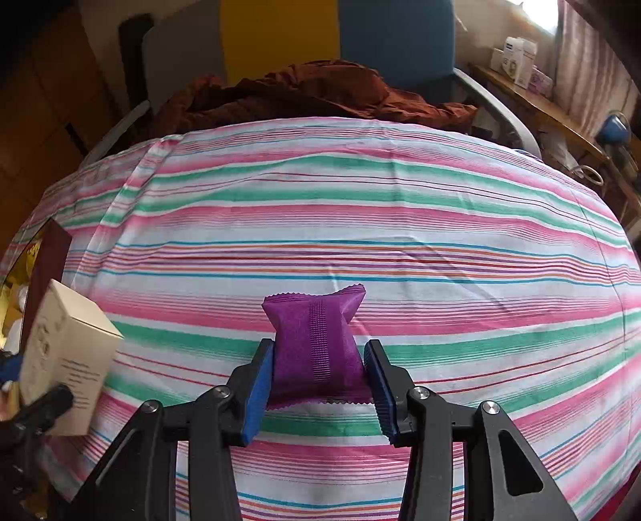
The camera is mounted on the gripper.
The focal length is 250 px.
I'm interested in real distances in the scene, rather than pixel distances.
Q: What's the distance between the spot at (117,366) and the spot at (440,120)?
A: 54.8 cm
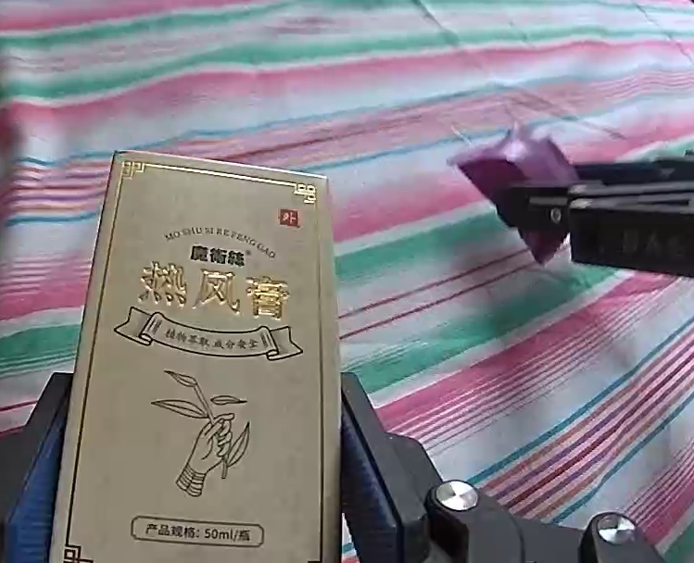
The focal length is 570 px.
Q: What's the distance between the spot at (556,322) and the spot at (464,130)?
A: 11.8 cm
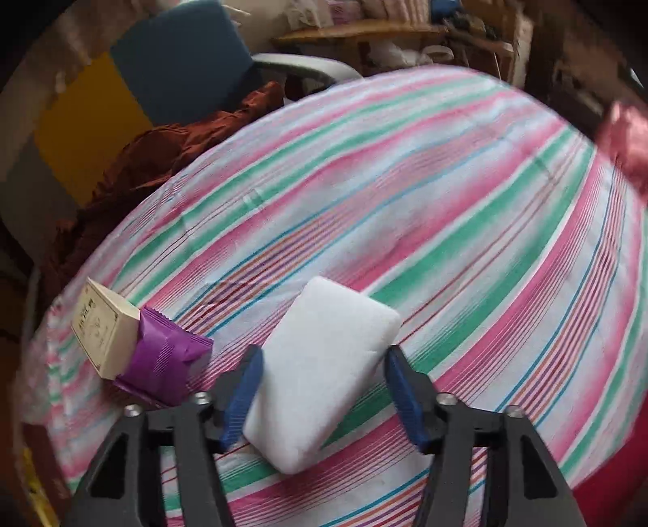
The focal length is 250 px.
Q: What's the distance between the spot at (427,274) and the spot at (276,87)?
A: 47.4 cm
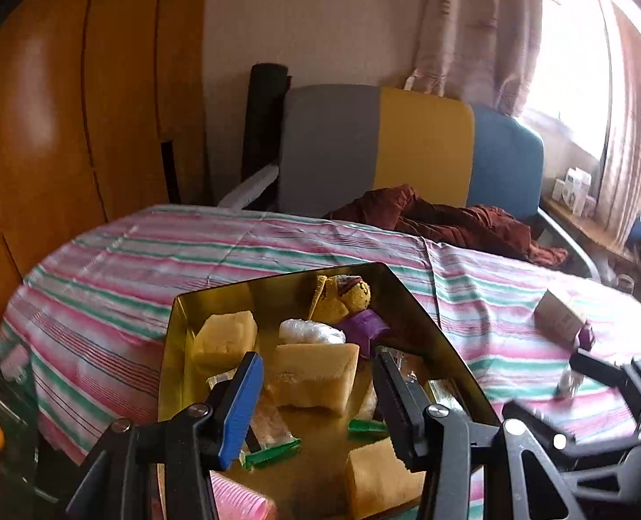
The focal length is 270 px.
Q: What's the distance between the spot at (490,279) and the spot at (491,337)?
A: 16.9 cm
